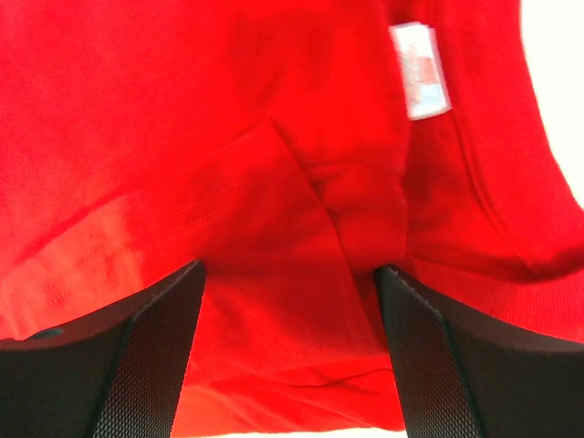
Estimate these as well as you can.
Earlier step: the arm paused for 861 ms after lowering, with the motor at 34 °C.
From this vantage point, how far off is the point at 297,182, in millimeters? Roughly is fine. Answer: approximately 133 millimeters
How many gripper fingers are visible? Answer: There are two gripper fingers visible.
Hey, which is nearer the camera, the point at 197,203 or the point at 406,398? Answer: the point at 406,398
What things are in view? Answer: A crumpled piece of fabric with a small tag, a pale surface, and two dark ridged gripper fingers.
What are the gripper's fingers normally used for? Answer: Grasping and holding objects
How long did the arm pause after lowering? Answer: 861 ms
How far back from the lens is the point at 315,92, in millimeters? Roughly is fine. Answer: approximately 123 millimeters
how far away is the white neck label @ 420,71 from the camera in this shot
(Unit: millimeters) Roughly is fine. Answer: approximately 113 millimeters
